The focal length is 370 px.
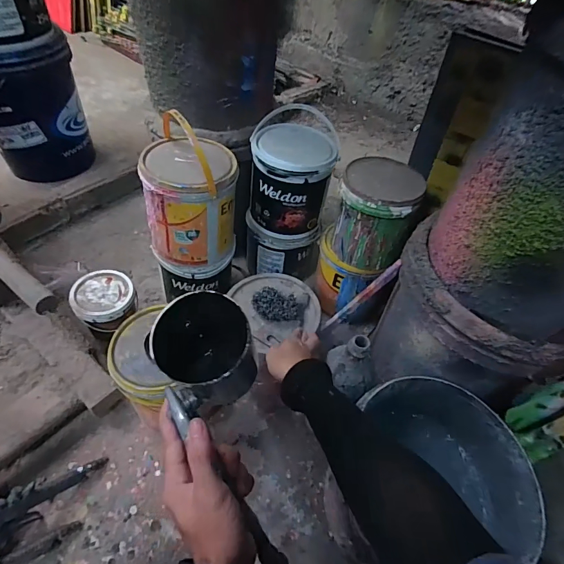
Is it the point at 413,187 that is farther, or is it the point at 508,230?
the point at 413,187

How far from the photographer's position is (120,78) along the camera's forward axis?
1793 mm

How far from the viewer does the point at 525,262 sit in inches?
16.34

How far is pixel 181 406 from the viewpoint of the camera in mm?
335

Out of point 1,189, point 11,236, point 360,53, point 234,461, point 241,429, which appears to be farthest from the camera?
point 360,53

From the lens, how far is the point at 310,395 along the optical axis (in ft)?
1.478

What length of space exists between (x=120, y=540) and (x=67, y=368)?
0.335 metres

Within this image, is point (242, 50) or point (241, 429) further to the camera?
point (241, 429)

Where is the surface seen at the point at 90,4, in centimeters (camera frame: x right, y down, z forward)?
(-104.5, -151.3, 201.9)

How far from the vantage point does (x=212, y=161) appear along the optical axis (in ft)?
2.272

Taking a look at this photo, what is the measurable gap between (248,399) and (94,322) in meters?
0.369

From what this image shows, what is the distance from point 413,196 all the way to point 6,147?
1190 millimetres

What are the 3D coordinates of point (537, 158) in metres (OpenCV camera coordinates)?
(0.249, -0.121, 0.361)

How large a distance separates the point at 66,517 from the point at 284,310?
0.535 m

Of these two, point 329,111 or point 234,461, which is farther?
point 329,111

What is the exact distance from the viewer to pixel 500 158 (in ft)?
1.323

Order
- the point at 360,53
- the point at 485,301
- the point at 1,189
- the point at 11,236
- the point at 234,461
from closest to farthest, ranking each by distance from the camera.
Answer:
the point at 234,461 < the point at 485,301 < the point at 11,236 < the point at 1,189 < the point at 360,53

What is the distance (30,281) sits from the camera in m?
0.502

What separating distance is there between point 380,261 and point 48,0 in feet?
8.502

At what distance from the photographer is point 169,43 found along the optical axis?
2.181ft

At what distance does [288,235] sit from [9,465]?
71.4cm

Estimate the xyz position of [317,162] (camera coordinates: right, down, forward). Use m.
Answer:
(0.072, -0.241, 0.748)

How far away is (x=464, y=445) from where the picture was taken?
0.627m
